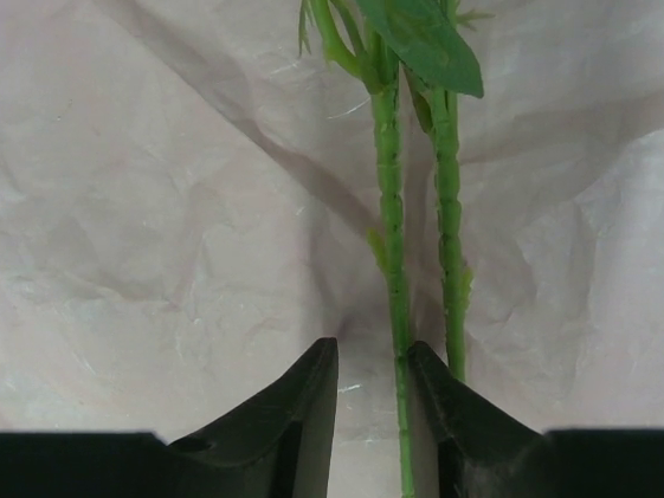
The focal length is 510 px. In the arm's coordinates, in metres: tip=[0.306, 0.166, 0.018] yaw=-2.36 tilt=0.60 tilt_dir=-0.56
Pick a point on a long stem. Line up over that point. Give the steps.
Long stem: pixel (386, 97)
Where the gripper would land: (370, 345)
Error right in the picture ≈ 0.005 m
Error up in the picture ≈ 0.070 m
Picture right, in the arm's axes = (cos(yaw), sin(yaw)) = (cos(-2.36), sin(-2.36)) = (-0.710, -0.704)
Picture up, in the arm's axes = (-sin(yaw), cos(yaw)) = (0.704, -0.710)
Move = error right · picture right + error up · picture up = 0.005 · (-0.710, -0.704) + 0.070 · (0.704, -0.710) = (0.046, -0.053) m
Goal = tip + move = (0.306, 0.166) + (0.046, -0.053) = (0.352, 0.113) m
Distance to move = √(0.046² + (-0.053)²) = 0.070 m
Already lined up (within 0.02 m)? 0.070 ≥ 0.02, so no
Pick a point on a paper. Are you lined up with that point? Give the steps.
Paper: pixel (131, 198)
Where the gripper would land: (370, 345)
Error right in the picture ≈ -0.069 m
Error up in the picture ≈ 0.044 m
Picture right, in the arm's axes = (cos(yaw), sin(yaw)) = (cos(-2.36), sin(-2.36)) = (-0.710, -0.704)
Picture up, in the arm's axes = (-sin(yaw), cos(yaw)) = (0.704, -0.710)
Move = error right · picture right + error up · picture up = -0.069 · (-0.710, -0.704) + 0.044 · (0.704, -0.710) = (0.080, 0.017) m
Goal = tip + move = (0.306, 0.166) + (0.080, 0.017) = (0.386, 0.183) m
Distance to move = √(0.080² + 0.017²) = 0.082 m
Lined up (within 0.02 m)? 0.082 ≥ 0.02, so no
